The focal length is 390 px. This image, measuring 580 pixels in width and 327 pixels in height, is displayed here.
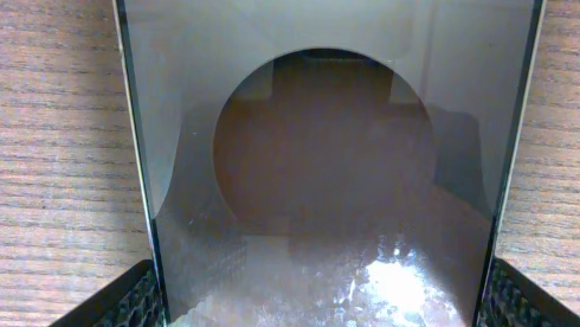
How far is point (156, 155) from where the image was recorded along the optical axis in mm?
81

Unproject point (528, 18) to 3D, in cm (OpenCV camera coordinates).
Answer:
(4.6, -2.8, 6.9)

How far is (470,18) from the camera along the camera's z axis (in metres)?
0.069

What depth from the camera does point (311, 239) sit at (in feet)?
0.278

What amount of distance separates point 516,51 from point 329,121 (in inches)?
1.55

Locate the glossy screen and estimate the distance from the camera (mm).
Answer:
(321, 77), 74 mm

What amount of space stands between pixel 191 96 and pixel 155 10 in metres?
0.017

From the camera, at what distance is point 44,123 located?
0.087 meters

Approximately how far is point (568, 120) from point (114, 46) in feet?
0.323

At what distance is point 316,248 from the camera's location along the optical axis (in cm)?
8.5

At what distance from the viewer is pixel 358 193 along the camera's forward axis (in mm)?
81

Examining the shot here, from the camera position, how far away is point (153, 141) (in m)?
0.080

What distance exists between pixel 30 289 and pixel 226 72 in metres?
0.079

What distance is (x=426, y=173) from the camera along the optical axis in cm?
7.9

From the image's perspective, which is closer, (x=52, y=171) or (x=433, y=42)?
(x=433, y=42)

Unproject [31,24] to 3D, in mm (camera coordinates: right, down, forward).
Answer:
(-51, -28, 79)

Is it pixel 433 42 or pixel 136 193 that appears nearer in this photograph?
pixel 433 42
